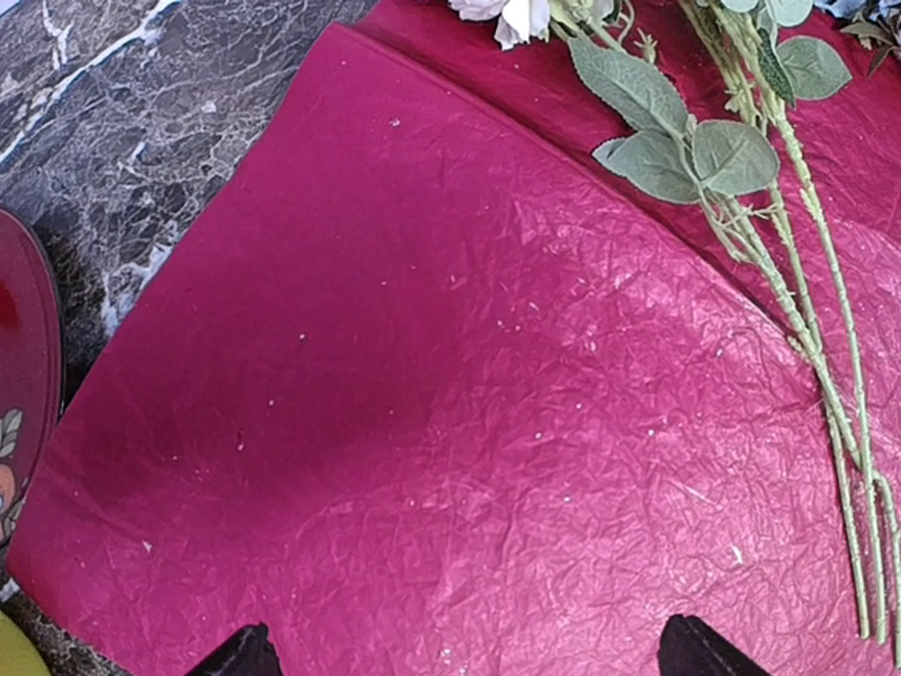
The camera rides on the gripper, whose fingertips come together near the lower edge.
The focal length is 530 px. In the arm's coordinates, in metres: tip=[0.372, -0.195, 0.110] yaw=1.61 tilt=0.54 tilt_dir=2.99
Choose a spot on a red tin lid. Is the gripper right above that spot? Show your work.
Red tin lid: pixel (17, 294)
Where the gripper would land: (442, 551)
Error right in the image ≈ -0.178 m
Error up in the image ≈ 0.097 m
Image right, in the arm's axes = (cos(yaw), sin(yaw)) = (cos(1.61), sin(1.61)) = (-0.039, 0.999)
Image up, in the arm's axes = (-sin(yaw), cos(yaw)) = (-0.999, -0.039)
Move = error right × image right + error up × image up = -0.178 × (-0.039, 0.999) + 0.097 × (-0.999, -0.039) = (-0.090, -0.182) m
Goal = tip + move = (0.372, -0.195) + (-0.090, -0.182) = (0.282, -0.377) m
Distance to move = √((-0.090)² + (-0.182)²) = 0.203 m
Lined up (within 0.02 m)? 0.203 ≥ 0.02, so no
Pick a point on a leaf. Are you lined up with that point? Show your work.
Leaf: pixel (736, 161)
Where the gripper would land: (442, 551)
Error right in the image ≈ 0.102 m
Error up in the image ≈ 0.134 m
Image right, in the arm's axes = (cos(yaw), sin(yaw)) = (cos(1.61), sin(1.61)) = (-0.039, 0.999)
Image up, in the arm's axes = (-sin(yaw), cos(yaw)) = (-0.999, -0.039)
Move = error right × image right + error up × image up = 0.102 × (-0.039, 0.999) + 0.134 × (-0.999, -0.039) = (-0.138, 0.097) m
Goal = tip + move = (0.372, -0.195) + (-0.138, 0.097) = (0.234, -0.098) m
Distance to move = √((-0.138)² + 0.097²) = 0.169 m
Lined up (within 0.02 m)? 0.169 ≥ 0.02, so no
